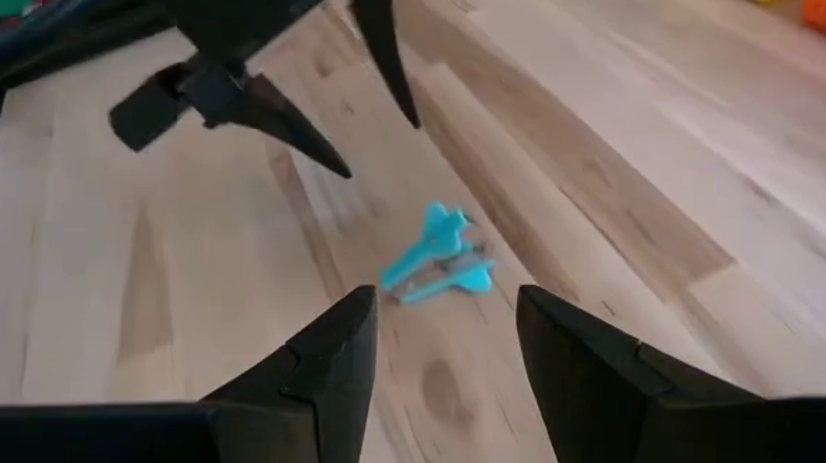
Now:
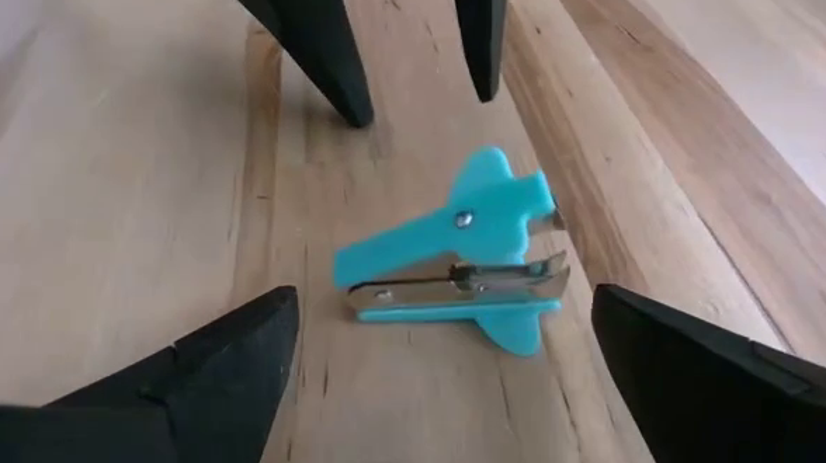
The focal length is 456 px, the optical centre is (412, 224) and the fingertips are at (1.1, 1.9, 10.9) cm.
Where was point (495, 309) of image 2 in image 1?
[464, 275]
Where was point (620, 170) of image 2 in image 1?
[512, 175]
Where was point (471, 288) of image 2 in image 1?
[449, 269]
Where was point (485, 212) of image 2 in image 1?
[439, 234]
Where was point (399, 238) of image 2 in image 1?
[409, 258]
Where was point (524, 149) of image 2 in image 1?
[456, 181]
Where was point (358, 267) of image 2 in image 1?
[396, 277]
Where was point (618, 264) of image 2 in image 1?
[522, 231]
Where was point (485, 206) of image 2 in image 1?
[438, 232]
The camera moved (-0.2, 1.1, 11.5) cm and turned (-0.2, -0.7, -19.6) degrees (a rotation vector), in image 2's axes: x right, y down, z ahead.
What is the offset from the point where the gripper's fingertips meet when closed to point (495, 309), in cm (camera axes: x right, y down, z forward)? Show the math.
In image 1: (464, 275)
Lens distortion: small
With the camera's turn undone = (464, 275) rotated by (0.2, 0.7, 19.6) degrees = (450, 289)
Disparity in x = 450 − 495 = -45 px
Pixels from centre = 450 − 412 = 38 px
Depth = (focal length × move right − pixels from centre × move ahead) / disparity = (456 × (-0.2) − 38 × 11.5) / (-45) = (-91.2 − 437) / (-45) = -528.2 / (-45) = 11.7 cm
Right of the camera = (x − centre x) × depth / focal length = (495 − 412) × 11.7 / 456 = 2.1 cm
Down from the camera = (y − centre y) × depth / focal length = (309 − 224) × 11.7 / 456 = 2.2 cm
From the fingertips = (right, down, depth) − fingertips = (2.1, 2.2, 11.7) − (1.1, 1.9, 10.9) = (1.0, 0.3, 0.8) cm
Between the fingers? maybe
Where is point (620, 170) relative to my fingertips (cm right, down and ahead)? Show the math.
In image 1: (512, 175)
Lens distortion: small
With the camera's turn undone = (512, 175) rotated by (0.2, 0.7, 19.6) degrees = (529, 211)
Disparity in x = 529 − 620 = -91 px
Pixels from centre = 529 − 412 = 117 px
Depth = (focal length × move right − pixels from centre × move ahead) / disparity = (456 × (-0.2) − 117 × 11.5) / (-91) = (-91.2 − 1345.5) / (-91) = -1436.7 / (-91) = 15.8 cm
Right of the camera = (x − centre x) × depth / focal length = (620 − 412) × 15.8 / 456 = 7.2 cm
Down from the camera = (y − centre y) × depth / focal length = (170 − 224) × 15.8 / 456 = -1.9 cm
From the fingertips = (right, down, depth) − fingertips = (7.2, -1.9, 15.8) − (1.1, 1.9, 10.9) = (6.1, -3.8, 4.9) cm
Between the fingers? no
